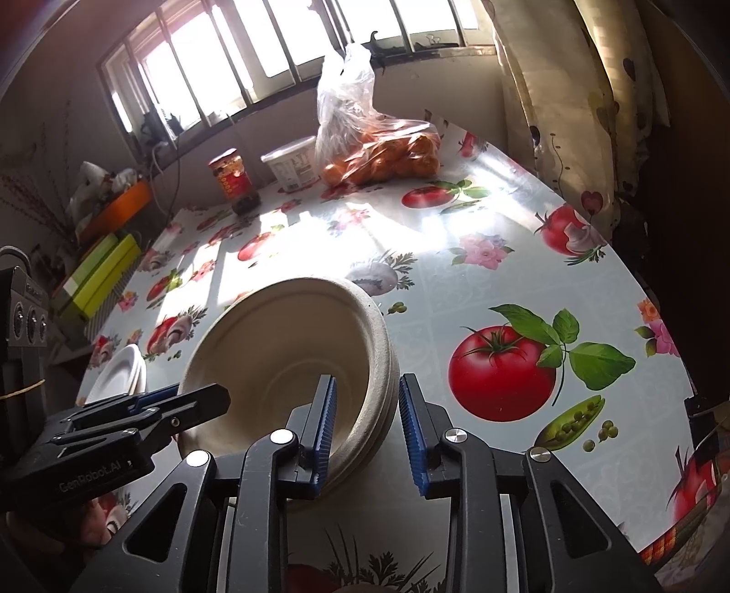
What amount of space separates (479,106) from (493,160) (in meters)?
0.364

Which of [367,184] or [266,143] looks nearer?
[367,184]

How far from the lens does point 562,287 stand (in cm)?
17.8

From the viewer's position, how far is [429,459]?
0.073 meters

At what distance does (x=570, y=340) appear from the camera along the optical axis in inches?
5.83

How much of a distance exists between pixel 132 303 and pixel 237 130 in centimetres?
49.9

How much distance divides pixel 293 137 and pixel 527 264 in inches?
25.27

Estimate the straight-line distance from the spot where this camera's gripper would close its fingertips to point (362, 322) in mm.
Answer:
31

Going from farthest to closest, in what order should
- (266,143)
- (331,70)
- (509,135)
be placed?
(266,143) > (509,135) > (331,70)

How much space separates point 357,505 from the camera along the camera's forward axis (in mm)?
125

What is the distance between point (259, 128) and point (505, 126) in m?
0.629

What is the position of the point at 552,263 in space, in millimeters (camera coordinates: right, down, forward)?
(159, -39, 197)

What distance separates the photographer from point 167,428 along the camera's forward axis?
3.94 inches

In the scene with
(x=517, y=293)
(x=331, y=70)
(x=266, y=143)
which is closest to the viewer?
(x=517, y=293)

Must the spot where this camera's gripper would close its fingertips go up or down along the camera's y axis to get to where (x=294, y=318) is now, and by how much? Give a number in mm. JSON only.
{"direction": "up", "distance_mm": 31}

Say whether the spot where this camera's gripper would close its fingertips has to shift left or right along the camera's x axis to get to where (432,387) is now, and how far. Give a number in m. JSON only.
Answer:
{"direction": "right", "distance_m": 0.041}

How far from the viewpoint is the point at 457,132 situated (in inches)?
16.18

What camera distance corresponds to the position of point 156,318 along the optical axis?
0.346 m

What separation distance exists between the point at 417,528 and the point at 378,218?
0.309 m

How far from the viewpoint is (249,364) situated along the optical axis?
174 millimetres

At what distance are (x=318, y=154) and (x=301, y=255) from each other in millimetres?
221

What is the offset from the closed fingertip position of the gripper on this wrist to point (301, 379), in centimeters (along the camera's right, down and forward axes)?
(-4.1, 0.8, 4.4)

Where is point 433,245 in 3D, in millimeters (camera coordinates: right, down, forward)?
(66, -61, 257)

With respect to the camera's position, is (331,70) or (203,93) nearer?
(331,70)

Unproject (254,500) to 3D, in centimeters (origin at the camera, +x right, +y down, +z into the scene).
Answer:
(-2.6, 4.5, 5.2)

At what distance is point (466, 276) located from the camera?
0.712 feet

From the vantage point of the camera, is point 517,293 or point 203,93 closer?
point 517,293
